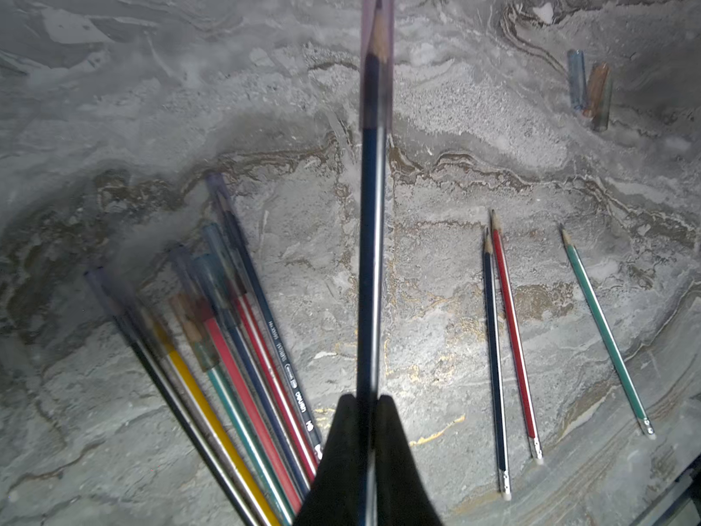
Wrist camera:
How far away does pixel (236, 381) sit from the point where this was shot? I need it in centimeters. 19.3 centimeters
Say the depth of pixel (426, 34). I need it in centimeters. 22.4 centimeters
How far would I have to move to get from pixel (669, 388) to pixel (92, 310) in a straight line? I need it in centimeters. 44.7 centimeters
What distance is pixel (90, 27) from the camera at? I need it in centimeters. 19.0 centimeters
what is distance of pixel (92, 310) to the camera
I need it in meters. 0.185 meters
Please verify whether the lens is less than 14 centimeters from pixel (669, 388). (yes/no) No
